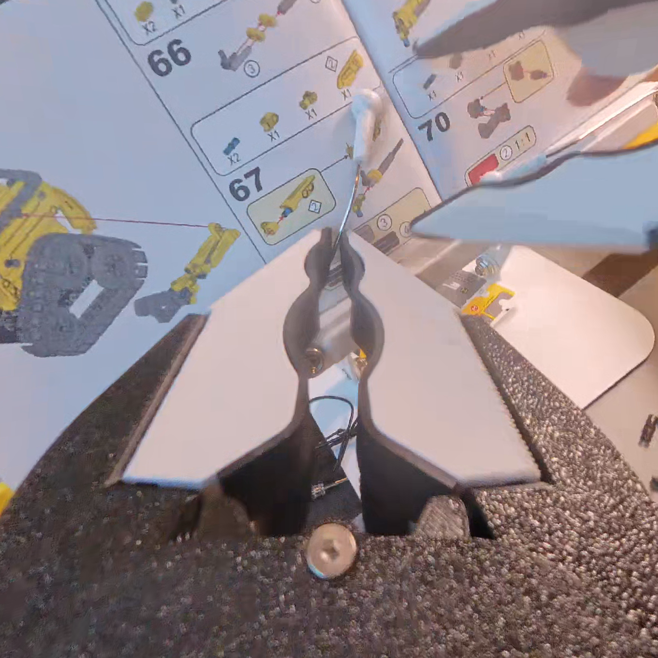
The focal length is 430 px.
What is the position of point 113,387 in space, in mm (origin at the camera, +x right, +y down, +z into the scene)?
(-40, 10, 82)

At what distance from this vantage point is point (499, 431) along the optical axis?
73 mm

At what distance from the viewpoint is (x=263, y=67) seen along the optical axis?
0.13m

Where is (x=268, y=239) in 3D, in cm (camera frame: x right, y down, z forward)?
(-2.1, -3.2, 14.5)

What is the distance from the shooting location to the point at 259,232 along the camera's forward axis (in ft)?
0.47

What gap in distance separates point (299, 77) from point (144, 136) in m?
0.05

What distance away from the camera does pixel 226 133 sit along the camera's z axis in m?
0.13

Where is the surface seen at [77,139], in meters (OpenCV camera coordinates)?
(-0.075, -0.058, 0.125)

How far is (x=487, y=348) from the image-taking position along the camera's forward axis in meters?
0.09

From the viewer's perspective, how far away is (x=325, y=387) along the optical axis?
0.34 m

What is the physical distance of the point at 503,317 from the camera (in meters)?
0.32

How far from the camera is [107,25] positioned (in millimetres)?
117

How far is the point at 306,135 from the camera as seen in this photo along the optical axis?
0.14m

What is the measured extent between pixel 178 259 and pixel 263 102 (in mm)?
59

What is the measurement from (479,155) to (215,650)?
0.17m
